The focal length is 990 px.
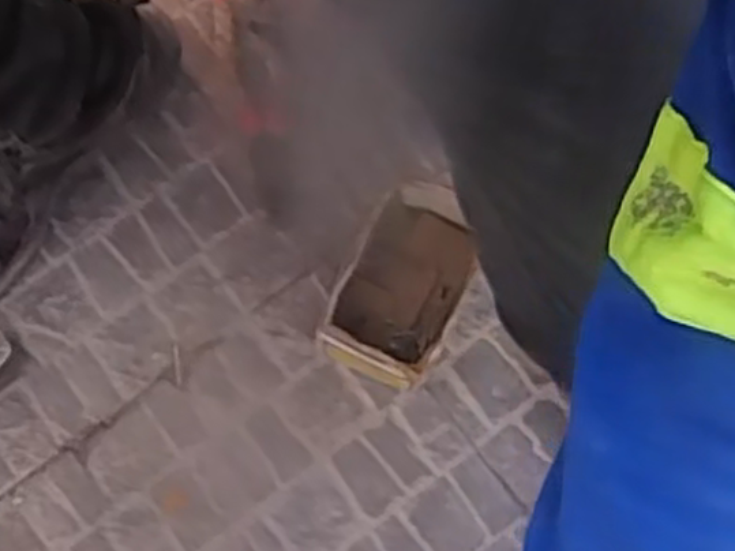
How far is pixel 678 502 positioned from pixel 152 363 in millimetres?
559

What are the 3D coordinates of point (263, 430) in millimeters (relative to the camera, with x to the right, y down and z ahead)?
(-79, 116, 748)

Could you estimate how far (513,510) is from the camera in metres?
0.723

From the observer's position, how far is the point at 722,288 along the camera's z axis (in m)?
0.259

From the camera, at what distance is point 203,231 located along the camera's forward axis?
76.2cm

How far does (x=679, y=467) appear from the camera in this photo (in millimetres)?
244

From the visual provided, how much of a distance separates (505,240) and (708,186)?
0.237 m

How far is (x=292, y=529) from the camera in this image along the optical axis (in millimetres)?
729

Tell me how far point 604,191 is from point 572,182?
2.0cm

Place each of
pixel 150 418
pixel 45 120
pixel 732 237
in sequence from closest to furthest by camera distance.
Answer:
pixel 732 237
pixel 45 120
pixel 150 418

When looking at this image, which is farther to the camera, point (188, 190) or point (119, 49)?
point (188, 190)

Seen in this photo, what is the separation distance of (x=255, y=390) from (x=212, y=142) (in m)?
0.196

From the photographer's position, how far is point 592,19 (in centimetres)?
43.6

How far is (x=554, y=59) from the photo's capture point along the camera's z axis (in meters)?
0.453

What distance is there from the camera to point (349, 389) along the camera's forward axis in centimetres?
75.6

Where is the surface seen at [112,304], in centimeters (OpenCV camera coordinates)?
(-19.7, 2.3, 75.5)

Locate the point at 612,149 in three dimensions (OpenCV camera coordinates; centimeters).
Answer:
(10.4, -5.4, 42.5)

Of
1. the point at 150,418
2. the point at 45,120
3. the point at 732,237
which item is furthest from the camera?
the point at 150,418

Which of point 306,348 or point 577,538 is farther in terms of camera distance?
point 306,348

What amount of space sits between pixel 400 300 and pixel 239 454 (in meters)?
0.166

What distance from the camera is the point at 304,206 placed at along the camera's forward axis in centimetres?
78.0

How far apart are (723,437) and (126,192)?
59.7 centimetres

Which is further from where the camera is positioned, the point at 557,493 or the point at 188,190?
the point at 188,190
